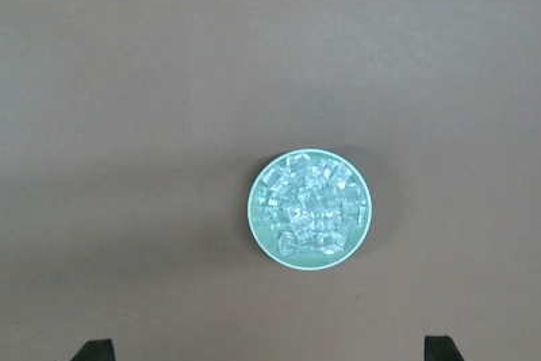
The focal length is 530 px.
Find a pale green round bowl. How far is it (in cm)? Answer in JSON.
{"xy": [318, 261], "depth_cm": 58.3}
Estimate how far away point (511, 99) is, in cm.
60.5
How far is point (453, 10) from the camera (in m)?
0.591
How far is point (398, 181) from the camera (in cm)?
61.6
